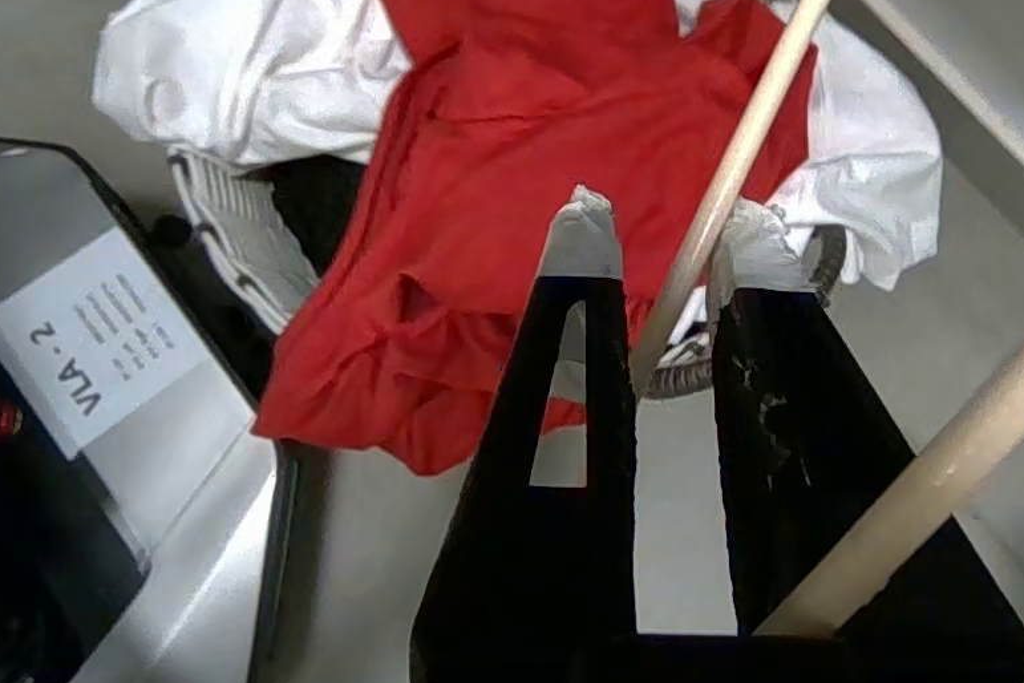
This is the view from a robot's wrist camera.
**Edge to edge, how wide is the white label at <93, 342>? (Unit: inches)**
4 inches.

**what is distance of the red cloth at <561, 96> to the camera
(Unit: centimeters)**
40 centimeters.

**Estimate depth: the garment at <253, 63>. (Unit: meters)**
0.45 meters.

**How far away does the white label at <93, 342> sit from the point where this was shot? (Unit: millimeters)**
509 millimeters.

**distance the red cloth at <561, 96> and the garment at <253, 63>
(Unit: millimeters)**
174 millimeters.

